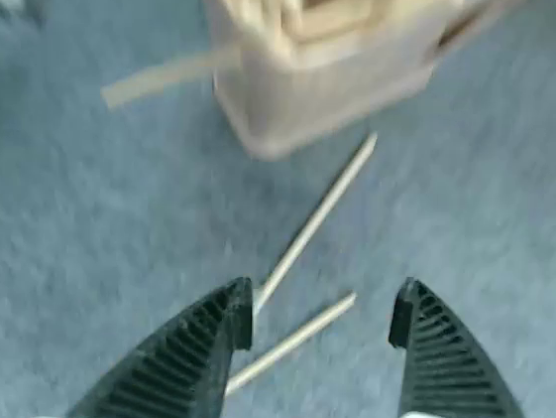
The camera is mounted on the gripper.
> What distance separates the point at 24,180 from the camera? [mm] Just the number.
304
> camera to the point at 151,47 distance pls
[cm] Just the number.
33.4
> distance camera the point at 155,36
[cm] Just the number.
33.7
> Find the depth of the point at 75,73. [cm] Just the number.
32.6
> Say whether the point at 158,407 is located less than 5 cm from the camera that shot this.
no
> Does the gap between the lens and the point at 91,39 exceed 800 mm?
no
